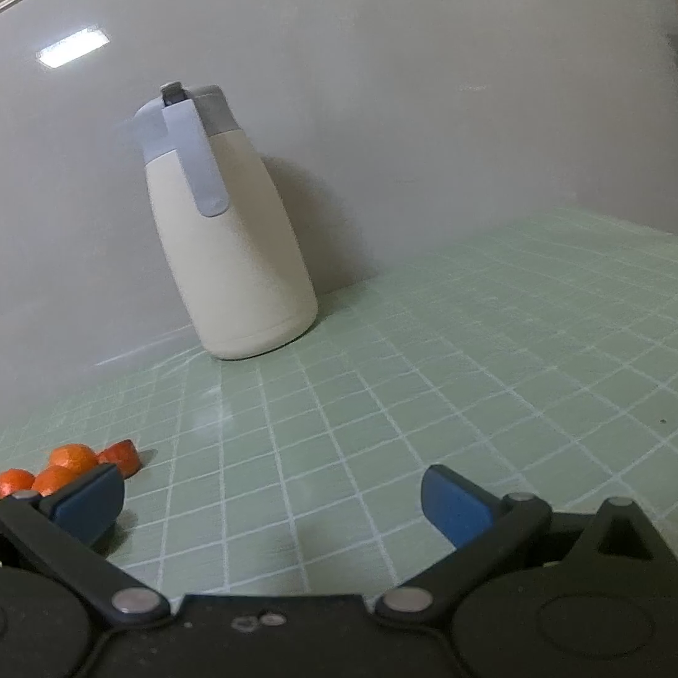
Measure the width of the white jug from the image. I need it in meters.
0.12m

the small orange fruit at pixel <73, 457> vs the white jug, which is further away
the white jug

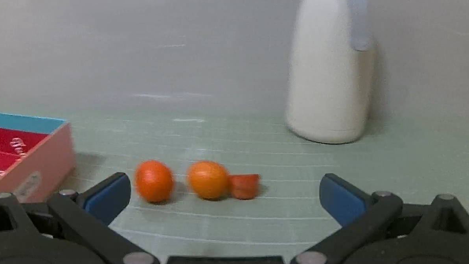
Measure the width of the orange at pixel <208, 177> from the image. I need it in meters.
0.04m

